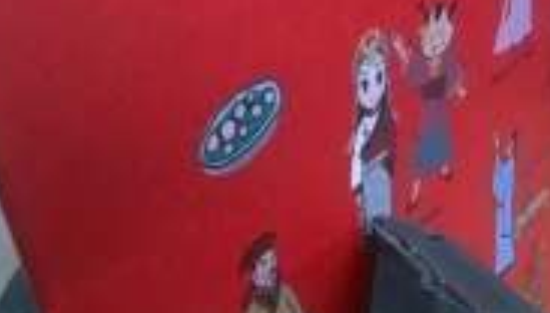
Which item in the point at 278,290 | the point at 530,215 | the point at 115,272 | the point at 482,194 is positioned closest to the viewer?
the point at 115,272

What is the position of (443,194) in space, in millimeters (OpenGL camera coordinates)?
(31, -7, -129)

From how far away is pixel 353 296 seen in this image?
0.338 feet

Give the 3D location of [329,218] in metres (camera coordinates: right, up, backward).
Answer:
(0.007, -0.009, -0.095)

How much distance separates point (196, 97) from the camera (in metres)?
0.073

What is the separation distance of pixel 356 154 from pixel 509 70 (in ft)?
0.185

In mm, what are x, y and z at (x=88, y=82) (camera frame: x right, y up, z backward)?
(-18, 7, -63)

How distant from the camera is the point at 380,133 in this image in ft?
0.333

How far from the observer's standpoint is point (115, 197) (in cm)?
6.7

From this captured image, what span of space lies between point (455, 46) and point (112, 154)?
0.224ft

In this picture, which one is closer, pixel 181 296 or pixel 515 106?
pixel 181 296

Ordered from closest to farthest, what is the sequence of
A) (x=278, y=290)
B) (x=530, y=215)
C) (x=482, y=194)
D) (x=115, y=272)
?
(x=115, y=272) → (x=278, y=290) → (x=482, y=194) → (x=530, y=215)

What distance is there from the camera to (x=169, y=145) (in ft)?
0.234

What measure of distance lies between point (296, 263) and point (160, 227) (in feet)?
0.084

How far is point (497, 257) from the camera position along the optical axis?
0.166 meters

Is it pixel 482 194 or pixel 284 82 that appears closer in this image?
pixel 284 82

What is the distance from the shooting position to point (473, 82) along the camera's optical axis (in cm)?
12.6

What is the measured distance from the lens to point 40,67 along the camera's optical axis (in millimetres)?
59

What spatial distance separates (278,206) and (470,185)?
66mm

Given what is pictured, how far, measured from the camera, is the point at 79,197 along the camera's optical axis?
63 millimetres

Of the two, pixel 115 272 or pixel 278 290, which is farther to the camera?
pixel 278 290

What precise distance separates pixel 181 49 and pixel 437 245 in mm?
45

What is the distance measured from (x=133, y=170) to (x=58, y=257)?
12 mm
